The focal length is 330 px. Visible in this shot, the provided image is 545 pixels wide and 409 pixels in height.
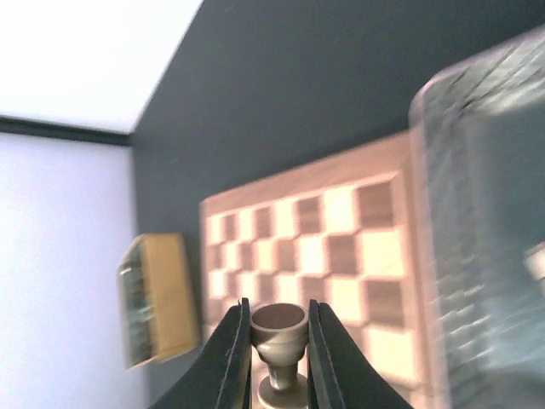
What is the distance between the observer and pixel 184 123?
52.6 cm

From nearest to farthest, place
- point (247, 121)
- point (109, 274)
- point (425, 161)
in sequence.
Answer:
point (425, 161), point (247, 121), point (109, 274)

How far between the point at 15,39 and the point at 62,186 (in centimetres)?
32.7

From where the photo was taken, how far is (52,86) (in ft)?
2.125

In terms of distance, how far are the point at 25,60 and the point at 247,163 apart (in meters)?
0.494

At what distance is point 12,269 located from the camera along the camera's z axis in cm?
66.2

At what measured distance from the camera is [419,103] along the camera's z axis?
16.0cm

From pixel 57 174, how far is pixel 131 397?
523 millimetres

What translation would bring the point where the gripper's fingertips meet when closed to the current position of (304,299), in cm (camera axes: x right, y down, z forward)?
(2.4, 3.9, 16.1)

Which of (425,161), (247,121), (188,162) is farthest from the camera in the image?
(188,162)

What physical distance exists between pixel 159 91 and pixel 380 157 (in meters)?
0.543

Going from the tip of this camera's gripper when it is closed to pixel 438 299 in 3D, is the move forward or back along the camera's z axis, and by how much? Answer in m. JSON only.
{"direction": "forward", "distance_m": 0.060}

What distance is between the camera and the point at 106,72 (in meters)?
0.636

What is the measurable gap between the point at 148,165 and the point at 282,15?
0.448 meters

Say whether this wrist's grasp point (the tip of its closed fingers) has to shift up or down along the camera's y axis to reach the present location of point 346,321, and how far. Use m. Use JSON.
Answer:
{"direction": "down", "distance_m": 0.045}

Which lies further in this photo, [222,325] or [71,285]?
[71,285]

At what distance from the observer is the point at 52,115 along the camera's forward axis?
2.411ft

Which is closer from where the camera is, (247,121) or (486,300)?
(486,300)

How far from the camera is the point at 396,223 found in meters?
0.194

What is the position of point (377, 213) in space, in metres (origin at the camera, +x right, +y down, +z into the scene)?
(0.067, 0.005, 0.205)

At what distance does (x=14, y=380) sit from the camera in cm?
61.3

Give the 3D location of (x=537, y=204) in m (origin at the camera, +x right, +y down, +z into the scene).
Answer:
(0.128, 0.000, 0.157)

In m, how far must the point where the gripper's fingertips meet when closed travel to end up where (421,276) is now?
0.117

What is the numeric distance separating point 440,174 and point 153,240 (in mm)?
431

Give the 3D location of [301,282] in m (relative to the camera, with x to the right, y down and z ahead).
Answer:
(0.026, 0.060, 0.260)

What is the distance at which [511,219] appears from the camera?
0.166 meters
